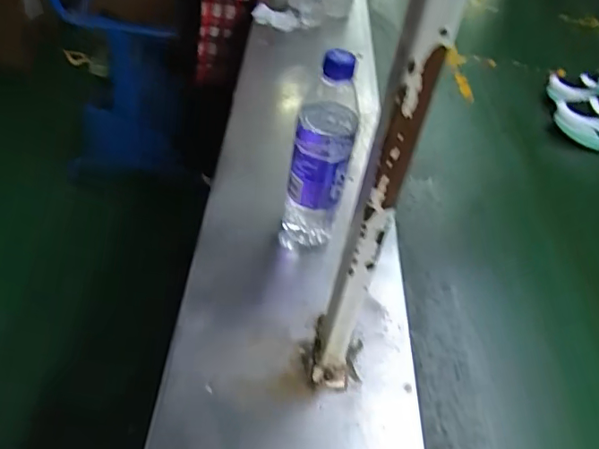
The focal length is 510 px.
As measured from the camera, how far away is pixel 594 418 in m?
0.650

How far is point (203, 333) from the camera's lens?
516mm

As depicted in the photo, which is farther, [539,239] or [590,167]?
[590,167]

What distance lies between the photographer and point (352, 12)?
0.984m

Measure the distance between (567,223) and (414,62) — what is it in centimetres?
50.5

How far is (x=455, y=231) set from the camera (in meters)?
0.688

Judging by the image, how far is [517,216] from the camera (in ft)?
2.249

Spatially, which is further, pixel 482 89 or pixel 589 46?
pixel 589 46

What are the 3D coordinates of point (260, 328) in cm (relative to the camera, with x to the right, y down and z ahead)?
(-3.9, 10.6, 52.1)

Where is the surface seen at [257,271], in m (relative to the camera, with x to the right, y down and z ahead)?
(-0.052, 0.058, 0.628)

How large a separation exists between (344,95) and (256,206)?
0.707 ft

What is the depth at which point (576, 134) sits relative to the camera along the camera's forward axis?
2.712 feet

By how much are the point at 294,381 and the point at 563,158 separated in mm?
555

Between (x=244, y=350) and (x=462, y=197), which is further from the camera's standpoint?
(x=462, y=197)

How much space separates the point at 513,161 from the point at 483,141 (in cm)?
5.6

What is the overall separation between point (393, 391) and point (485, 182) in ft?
1.213

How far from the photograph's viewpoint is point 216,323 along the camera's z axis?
0.532m

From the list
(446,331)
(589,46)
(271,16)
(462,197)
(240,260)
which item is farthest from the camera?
(589,46)

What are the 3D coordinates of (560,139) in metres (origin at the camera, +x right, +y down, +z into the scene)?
(0.428, -0.139, 0.833)

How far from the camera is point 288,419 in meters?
0.453

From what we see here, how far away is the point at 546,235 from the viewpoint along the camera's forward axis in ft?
2.168

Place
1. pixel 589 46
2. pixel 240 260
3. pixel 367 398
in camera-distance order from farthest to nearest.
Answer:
pixel 589 46
pixel 240 260
pixel 367 398

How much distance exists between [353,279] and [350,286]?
0.41 inches
